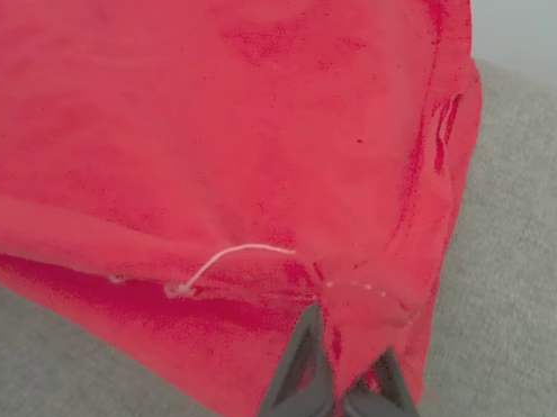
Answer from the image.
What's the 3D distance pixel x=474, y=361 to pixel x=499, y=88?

154 millimetres.

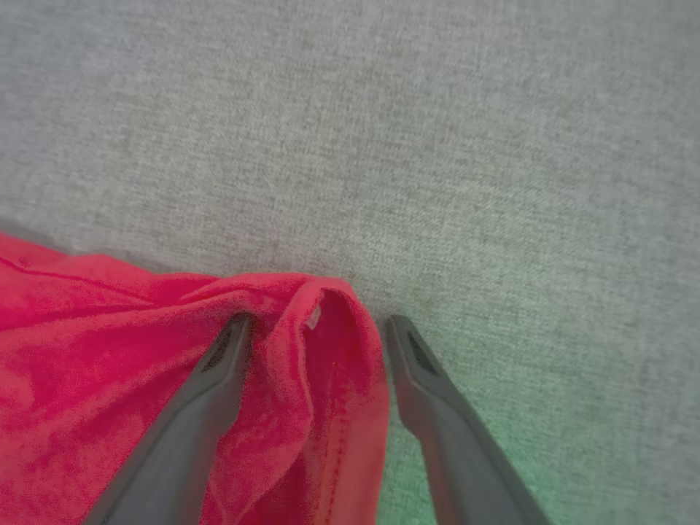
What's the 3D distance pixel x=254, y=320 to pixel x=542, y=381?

77 millimetres.

